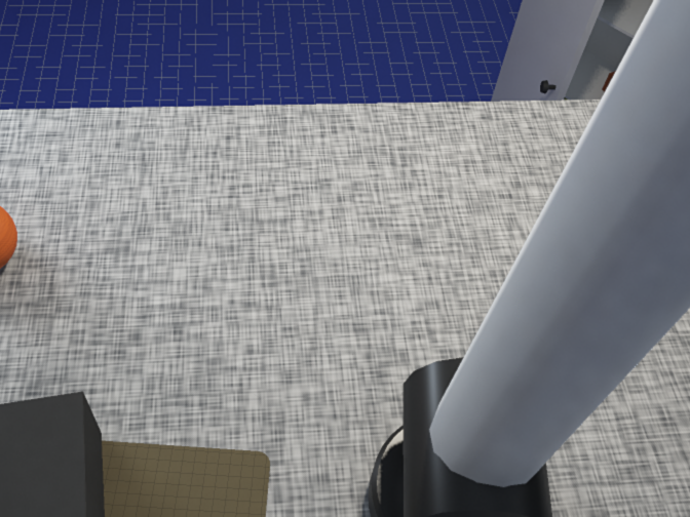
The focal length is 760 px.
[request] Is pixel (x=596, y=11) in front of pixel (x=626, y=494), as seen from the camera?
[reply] No
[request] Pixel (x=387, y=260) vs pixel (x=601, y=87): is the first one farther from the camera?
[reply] No
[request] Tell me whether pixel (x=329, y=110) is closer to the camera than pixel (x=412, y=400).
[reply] No
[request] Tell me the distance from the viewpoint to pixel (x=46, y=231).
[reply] Roughly 78.3 cm.
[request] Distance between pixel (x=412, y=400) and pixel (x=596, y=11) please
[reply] That's roughly 109.2 cm.
